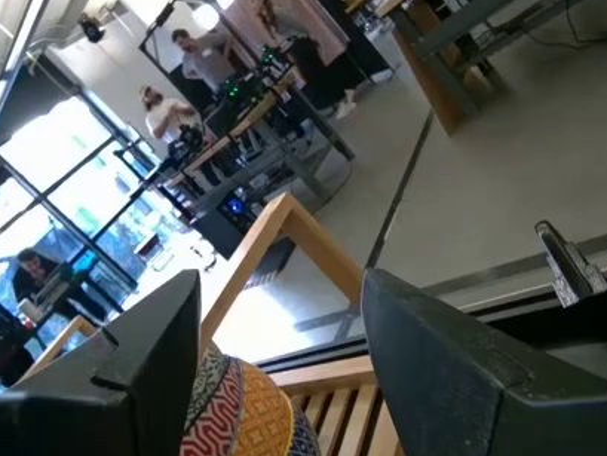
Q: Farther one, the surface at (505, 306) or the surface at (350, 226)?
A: The surface at (350, 226)
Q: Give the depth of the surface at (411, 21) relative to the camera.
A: 2.49 m
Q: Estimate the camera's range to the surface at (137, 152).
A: 4.36 m
